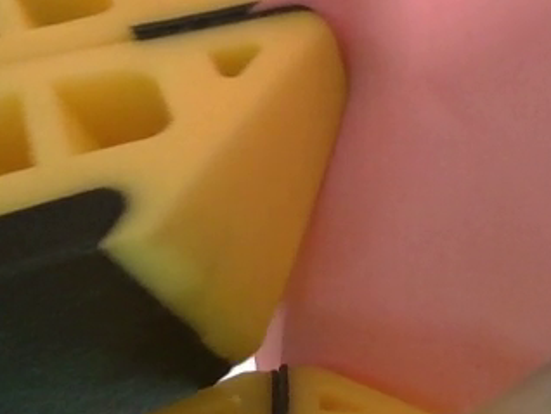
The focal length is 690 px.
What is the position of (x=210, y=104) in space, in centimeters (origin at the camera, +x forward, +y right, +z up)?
(6.6, -0.6, 1.0)

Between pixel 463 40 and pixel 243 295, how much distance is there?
3.6 cm

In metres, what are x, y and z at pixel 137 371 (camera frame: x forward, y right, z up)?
(0.071, -0.014, -0.017)

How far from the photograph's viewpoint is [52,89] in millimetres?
66

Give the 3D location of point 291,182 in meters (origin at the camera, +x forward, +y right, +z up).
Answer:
(0.078, 0.002, 0.003)

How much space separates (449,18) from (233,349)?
1.72 inches

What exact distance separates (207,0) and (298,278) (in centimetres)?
4.3

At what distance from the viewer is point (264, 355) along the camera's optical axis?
0.109 m

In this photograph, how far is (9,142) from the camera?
6.8 centimetres

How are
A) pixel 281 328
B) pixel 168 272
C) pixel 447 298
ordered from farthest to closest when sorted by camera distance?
1. pixel 281 328
2. pixel 447 298
3. pixel 168 272

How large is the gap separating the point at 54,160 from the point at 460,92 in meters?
0.044

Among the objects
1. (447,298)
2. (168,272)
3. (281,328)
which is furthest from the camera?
(281,328)

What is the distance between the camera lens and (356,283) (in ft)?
0.309

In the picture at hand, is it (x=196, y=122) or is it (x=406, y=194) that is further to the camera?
(x=406, y=194)

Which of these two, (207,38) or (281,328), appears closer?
(207,38)

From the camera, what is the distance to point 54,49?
0.069 metres

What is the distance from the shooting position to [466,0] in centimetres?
7.2

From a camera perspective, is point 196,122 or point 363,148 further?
point 363,148

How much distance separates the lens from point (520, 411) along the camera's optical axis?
0.081 meters

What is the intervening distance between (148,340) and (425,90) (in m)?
0.041

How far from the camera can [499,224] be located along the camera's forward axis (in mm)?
77

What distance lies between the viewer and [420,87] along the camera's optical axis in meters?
0.079

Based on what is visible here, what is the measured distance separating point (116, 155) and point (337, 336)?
5.0 centimetres
